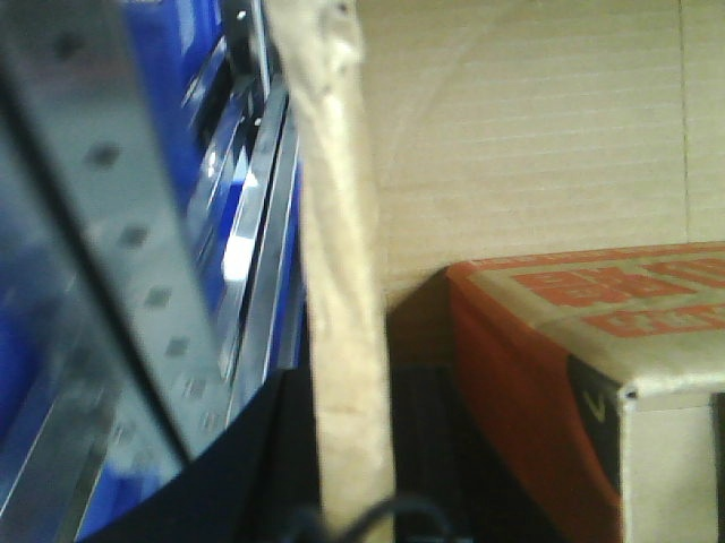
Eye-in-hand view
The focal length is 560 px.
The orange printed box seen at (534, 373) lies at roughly 17cm from the camera.
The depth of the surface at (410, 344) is 27cm.
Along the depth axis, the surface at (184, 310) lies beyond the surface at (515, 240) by 6cm.
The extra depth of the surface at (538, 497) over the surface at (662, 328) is 4cm.
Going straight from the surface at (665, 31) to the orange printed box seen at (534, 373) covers 18cm.
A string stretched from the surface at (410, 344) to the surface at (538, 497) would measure 10cm.
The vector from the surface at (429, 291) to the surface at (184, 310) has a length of 14cm.
